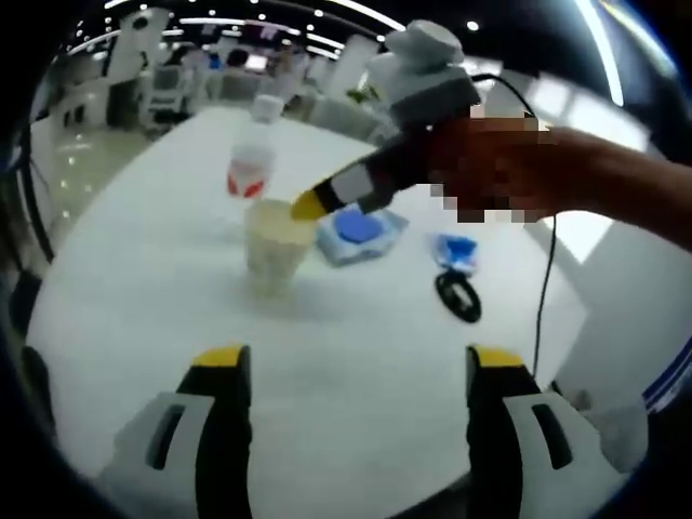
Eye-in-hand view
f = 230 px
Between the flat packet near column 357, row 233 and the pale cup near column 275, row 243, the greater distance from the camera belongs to the flat packet.
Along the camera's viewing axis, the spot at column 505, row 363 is 83 mm out.
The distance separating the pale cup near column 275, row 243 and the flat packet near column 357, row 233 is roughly 199 mm.
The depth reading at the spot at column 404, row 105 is 119 mm.
